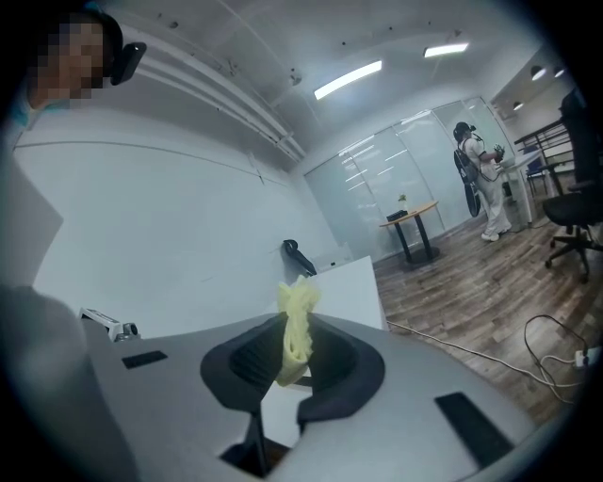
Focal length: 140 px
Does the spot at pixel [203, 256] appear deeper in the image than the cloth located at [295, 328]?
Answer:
Yes.
